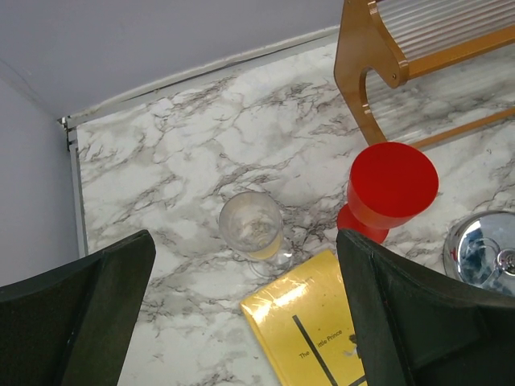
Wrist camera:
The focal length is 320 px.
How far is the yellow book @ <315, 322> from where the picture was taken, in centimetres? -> Around 41.5 centimetres.
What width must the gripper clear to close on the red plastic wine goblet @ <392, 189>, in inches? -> Around 3.7 inches.
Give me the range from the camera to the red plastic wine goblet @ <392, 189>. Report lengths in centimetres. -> Around 31.0 centimetres.
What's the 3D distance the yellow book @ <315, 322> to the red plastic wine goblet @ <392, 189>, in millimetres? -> Around 211 millimetres.
